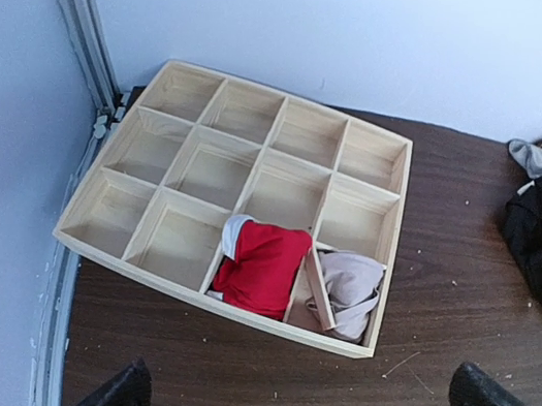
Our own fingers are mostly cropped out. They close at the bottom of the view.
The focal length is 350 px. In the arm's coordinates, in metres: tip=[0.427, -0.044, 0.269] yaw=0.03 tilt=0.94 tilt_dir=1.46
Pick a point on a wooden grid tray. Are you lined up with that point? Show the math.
Wooden grid tray: pixel (211, 147)
Spot straight below the gripper: (253, 380)
Error right in the picture ≈ -0.065 m
Error up in the picture ≈ 0.253 m
Picture right, in the arm's axes = (cos(yaw), sin(yaw)) = (cos(0.03), sin(0.03)) = (1.000, 0.030)
Picture up, in the arm's axes = (-sin(yaw), cos(yaw)) = (-0.030, 1.000)
Move = error right × picture right + error up × picture up = -0.065 × (1.000, 0.030) + 0.253 × (-0.030, 1.000) = (-0.073, 0.251) m
Target = tip + move = (0.427, -0.044) + (-0.073, 0.251) = (0.354, 0.207) m
Length of the move = √((-0.073)² + 0.251²) = 0.261 m
Lined up (within 0.02 m)? 0.261 ≥ 0.02, so no
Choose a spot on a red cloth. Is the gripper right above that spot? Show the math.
Red cloth: pixel (255, 281)
Spot straight below the gripper: (253, 380)
Error right in the picture ≈ -0.004 m
Error up in the picture ≈ 0.088 m
Picture right, in the arm's axes = (cos(yaw), sin(yaw)) = (cos(0.03), sin(0.03)) = (1.000, 0.030)
Picture up, in the arm's axes = (-sin(yaw), cos(yaw)) = (-0.030, 1.000)
Move = error right × picture right + error up × picture up = -0.004 × (1.000, 0.030) + 0.088 × (-0.030, 1.000) = (-0.007, 0.088) m
Target = tip + move = (0.427, -0.044) + (-0.007, 0.088) = (0.420, 0.044) m
Length of the move = √((-0.007)² + 0.088²) = 0.088 m
Lined up (within 0.02 m)? 0.088 ≥ 0.02, so no
